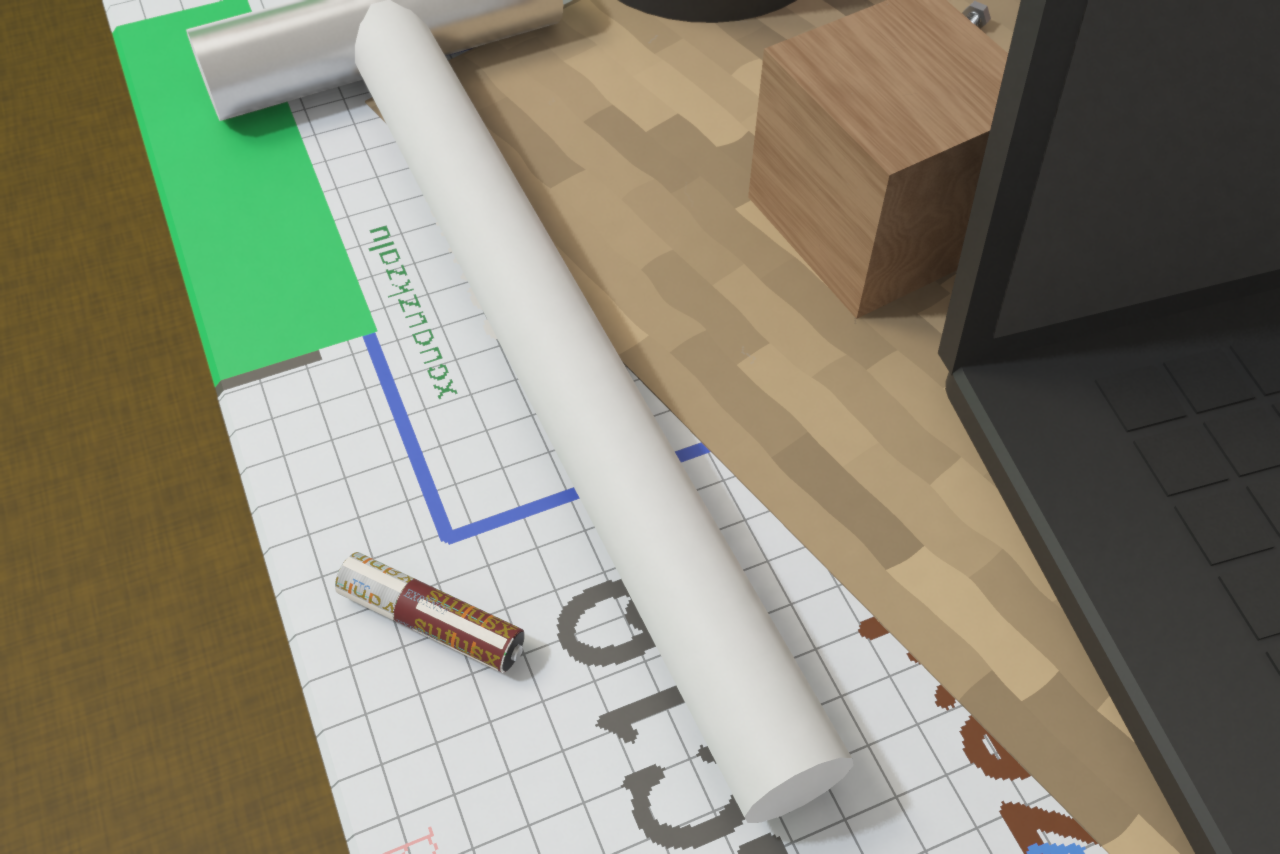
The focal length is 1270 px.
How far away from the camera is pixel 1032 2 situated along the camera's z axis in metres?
0.24

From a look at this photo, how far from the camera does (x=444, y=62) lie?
367mm

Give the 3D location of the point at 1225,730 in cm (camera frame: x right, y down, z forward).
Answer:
(12.1, 6.3, 26.2)

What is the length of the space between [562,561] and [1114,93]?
0.16 meters

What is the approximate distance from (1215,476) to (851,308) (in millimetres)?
99

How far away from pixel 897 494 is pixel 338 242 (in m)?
0.17

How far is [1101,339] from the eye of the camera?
1.054 feet

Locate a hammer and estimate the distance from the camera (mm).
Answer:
(555, 363), 300 mm

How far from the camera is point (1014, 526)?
0.30 meters

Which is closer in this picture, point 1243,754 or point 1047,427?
point 1243,754

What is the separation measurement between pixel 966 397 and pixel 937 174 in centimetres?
5.5

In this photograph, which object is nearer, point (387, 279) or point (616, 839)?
point (616, 839)

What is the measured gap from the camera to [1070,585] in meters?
0.28

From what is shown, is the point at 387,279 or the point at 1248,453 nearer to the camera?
the point at 1248,453

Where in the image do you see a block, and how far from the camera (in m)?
(876, 145), 0.303 m

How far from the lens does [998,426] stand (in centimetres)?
30.6

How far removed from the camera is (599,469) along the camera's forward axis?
0.28 meters

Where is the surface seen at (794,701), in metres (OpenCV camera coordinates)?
(0.031, 0.055, 0.252)

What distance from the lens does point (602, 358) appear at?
0.30 metres
